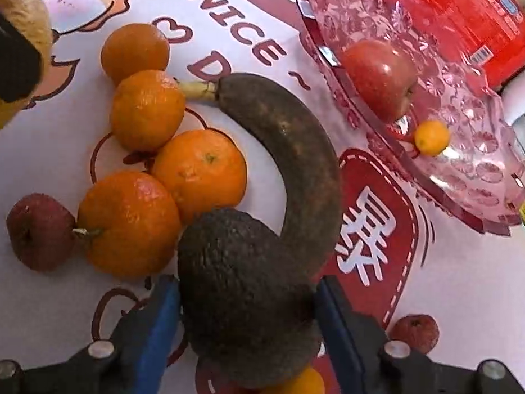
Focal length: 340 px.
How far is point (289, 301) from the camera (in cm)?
11.6
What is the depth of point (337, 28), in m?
0.276
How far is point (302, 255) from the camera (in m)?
0.170
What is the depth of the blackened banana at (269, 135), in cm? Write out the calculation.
Physical size ≈ 11.4 cm
Edges: (230, 74), (337, 239)
Size in pixels = √((337 − 230)² + (239 − 74)²) = 197 px
Distance from the camera = focal length × physical size ÷ size in pixels = 340 × 11.4 ÷ 197 = 19.7 cm
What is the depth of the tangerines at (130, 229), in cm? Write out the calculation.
Physical size ≈ 4.2 cm
Edges: (114, 174), (145, 276)
Size in pixels = √((145 − 114)² + (276 − 174)²) = 107 px
Distance from the camera = focal length × physical size ÷ size in pixels = 340 × 4.2 ÷ 107 = 13.3 cm
